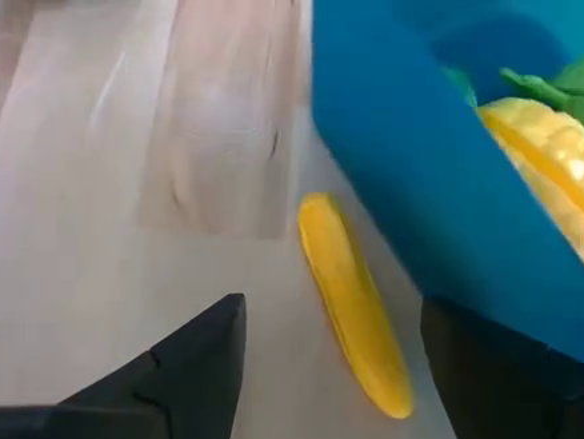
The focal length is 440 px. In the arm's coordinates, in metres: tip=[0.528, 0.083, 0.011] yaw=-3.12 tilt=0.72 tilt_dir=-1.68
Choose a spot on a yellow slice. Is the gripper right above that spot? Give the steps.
Yellow slice: at (338, 266)
Spot straight below the gripper: (342, 317)
Gap right in the picture ~ -0.002 m
Gap up in the picture ~ 0.014 m
Picture right, in the arm's axes = (cos(yaw), sin(yaw)) = (cos(-3.12), sin(-3.12)) = (-1.000, -0.022)
Picture up, in the arm's axes = (-sin(yaw), cos(yaw)) = (0.022, -1.000)
Move = gap right * picture right + gap up * picture up = -0.002 * (-1.000, -0.022) + 0.014 * (0.022, -1.000) = (0.002, -0.014) m
New position = tip + move = (0.528, 0.083) + (0.002, -0.014) = (0.530, 0.069) m
Length of the move = sqrt(0.002**2 + (-0.014)**2) = 0.014 m
Lined up (within 0.02 m)? 0.014 < 0.02, so yes
